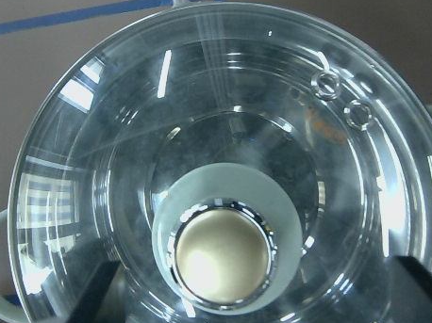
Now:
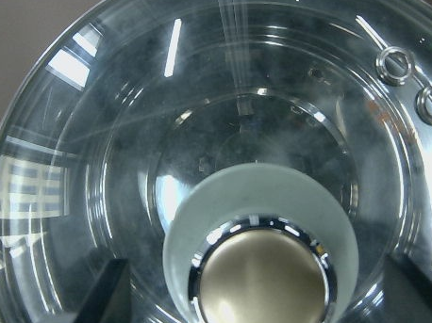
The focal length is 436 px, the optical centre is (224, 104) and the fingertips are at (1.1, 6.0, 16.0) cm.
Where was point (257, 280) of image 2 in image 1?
[215, 245]
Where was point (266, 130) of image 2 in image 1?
[244, 141]
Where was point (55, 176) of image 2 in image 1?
[66, 189]
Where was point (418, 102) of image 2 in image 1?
[344, 113]
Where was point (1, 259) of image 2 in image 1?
[26, 262]
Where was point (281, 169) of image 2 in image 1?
[241, 167]
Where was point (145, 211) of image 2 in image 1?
[144, 215]
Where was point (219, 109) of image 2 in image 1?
[203, 125]
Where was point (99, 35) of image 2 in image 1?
[102, 66]
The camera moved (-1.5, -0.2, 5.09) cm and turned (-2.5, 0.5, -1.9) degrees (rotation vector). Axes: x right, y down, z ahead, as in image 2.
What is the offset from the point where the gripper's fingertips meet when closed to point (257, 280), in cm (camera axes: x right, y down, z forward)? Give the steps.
Match in image 1: (215, 245)
Lens distortion: small
Without the rotation = (215, 245) rotated by (2.5, -0.5, 1.9) degrees = (207, 224)
Parallax in y = 224 - 280 = -56 px
Pixels from centre = 224 - 104 = 120 px
Depth = (focal length * move down - pixels from centre * move ahead) / parallax = (436 * (-0.2) - 120 * 5.09) / (-56) = (-87.2 - 610.8) / (-56) = -698 / (-56) = 12.5 cm
Right of the camera = (x - centre x) * depth / focal length = (257 - 224) * 12.5 / 436 = 0.9 cm
Down from the camera = (y - centre y) * depth / focal length = (280 - 104) * 12.5 / 436 = 5.0 cm
Offset = (right, down, depth) - fingertips = (0.9, 5.0, 12.5) - (1.1, 6.0, 16.0) = (-0.2, -1.0, -3.5) cm
Is that point where the fingertips would close? maybe
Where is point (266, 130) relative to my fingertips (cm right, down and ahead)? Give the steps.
Match in image 1: (244, 141)
Lens distortion: small
Without the rotation = (244, 141) rotated by (2.5, -0.5, 1.9) degrees = (239, 122)
Parallax in x = 239 - 266 = -27 px
Pixels from centre = 239 - 224 = 15 px
Depth = (focal length * move right - pixels from centre * move ahead) / parallax = (436 * (-1.5) - 15 * 5.09) / (-27) = (-654 - 76.35) / (-27) = -730.35 / (-27) = 27.1 cm
Right of the camera = (x - centre x) * depth / focal length = (266 - 224) * 27.1 / 436 = 2.6 cm
Down from the camera = (y - centre y) * depth / focal length = (130 - 104) * 27.1 / 436 = 1.6 cm
Offset = (right, down, depth) - fingertips = (2.6, 1.6, 27.1) - (1.1, 6.0, 16.0) = (1.5, -4.4, 11.1) cm
Is that point where the fingertips would close? no
